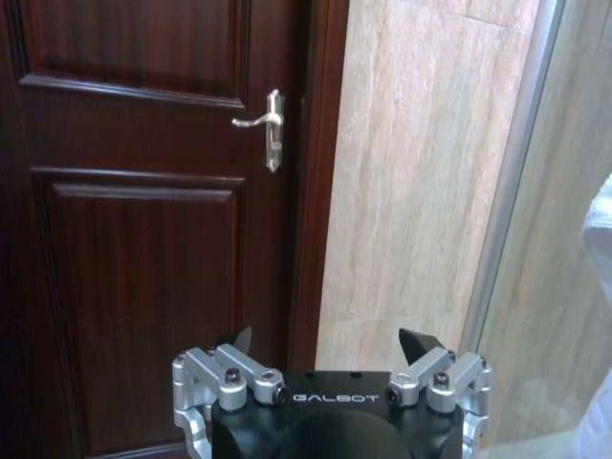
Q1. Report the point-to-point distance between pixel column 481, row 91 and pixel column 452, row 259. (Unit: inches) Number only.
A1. 13.3

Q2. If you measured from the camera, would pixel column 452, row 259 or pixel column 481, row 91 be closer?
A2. pixel column 481, row 91

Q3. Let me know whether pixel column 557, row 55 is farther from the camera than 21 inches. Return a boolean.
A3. True

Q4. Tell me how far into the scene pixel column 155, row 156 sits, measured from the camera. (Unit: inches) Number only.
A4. 27.7

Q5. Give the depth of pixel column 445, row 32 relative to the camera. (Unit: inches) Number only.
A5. 27.3

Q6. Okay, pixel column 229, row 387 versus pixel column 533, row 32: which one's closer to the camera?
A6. pixel column 229, row 387

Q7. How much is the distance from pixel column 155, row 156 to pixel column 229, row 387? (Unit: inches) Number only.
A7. 26.7

